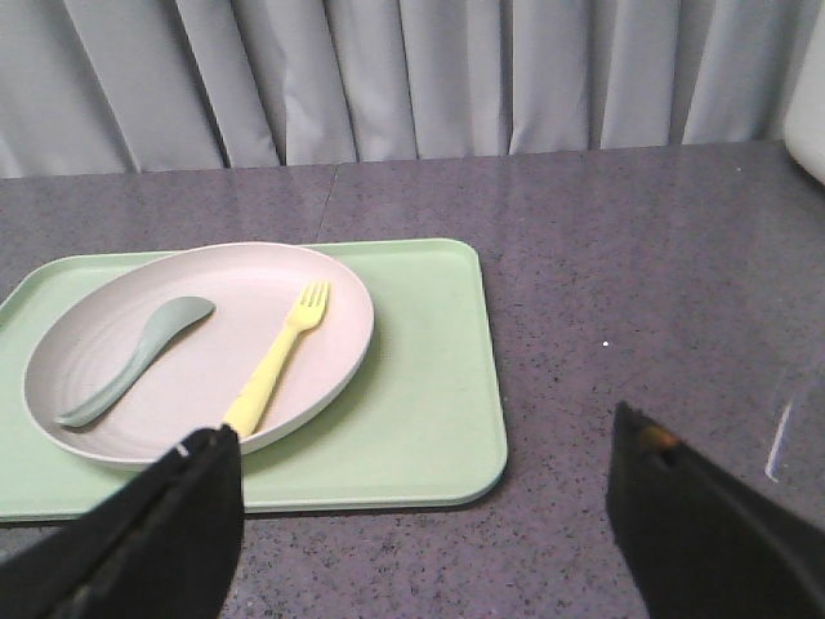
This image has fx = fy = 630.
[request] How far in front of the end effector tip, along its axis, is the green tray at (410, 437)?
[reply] 225 millimeters.
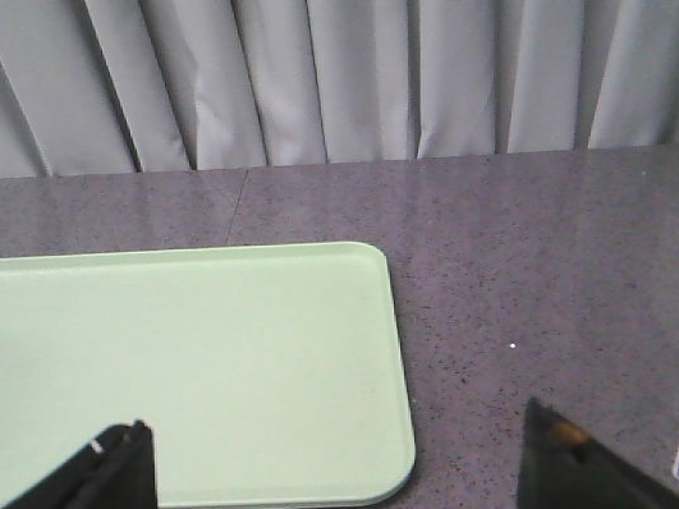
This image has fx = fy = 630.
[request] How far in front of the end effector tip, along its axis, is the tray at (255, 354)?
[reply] 303 millimeters.
